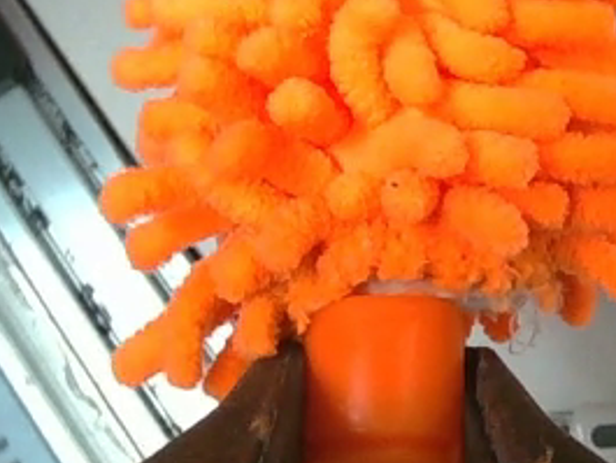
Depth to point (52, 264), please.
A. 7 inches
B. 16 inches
B.
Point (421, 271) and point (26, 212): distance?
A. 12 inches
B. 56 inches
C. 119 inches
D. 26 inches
A.
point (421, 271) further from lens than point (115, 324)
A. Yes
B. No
B.
